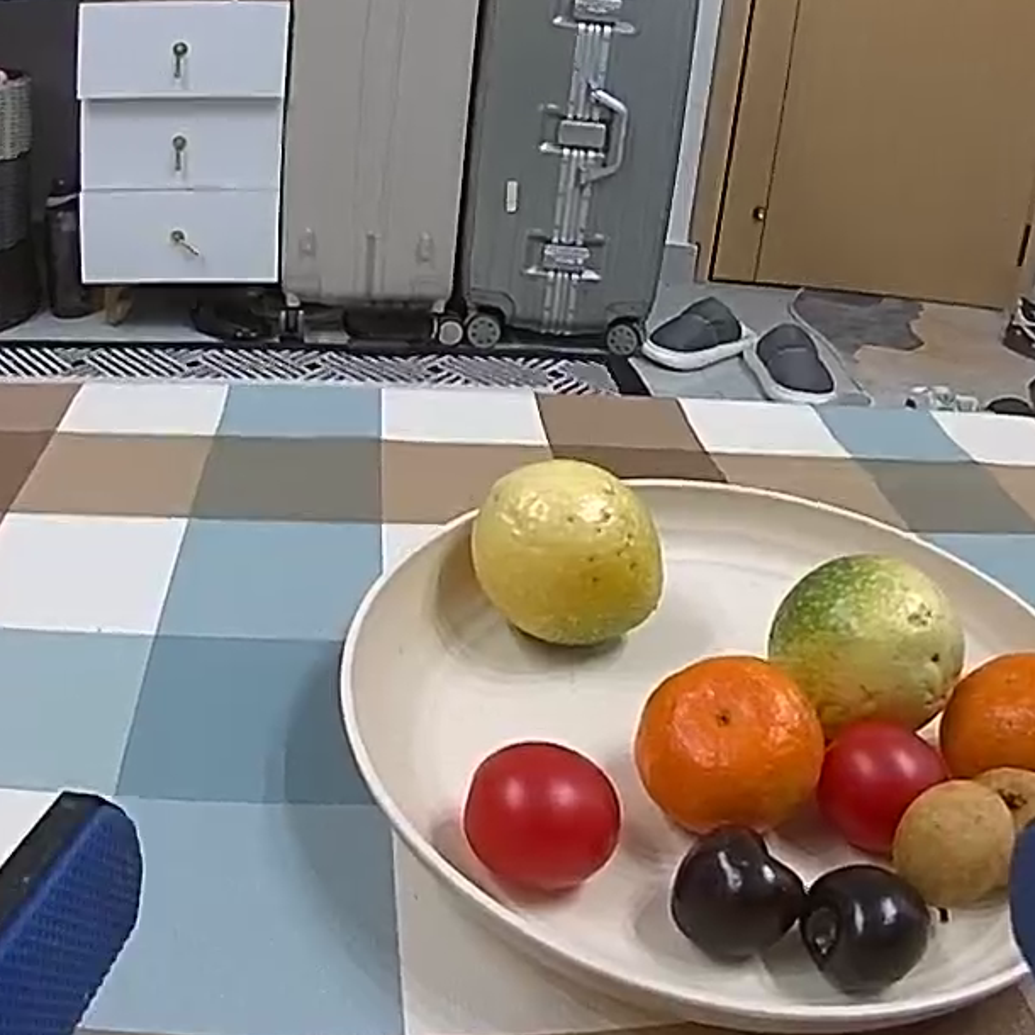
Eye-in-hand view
What's the grasp width for the yellow fruit at x=567, y=552 (m)? Just the number.
0.050
What's the spatial distance between the yellow fruit at x=567, y=552 and the white plate at x=445, y=682 (m)? Just the number.
0.047
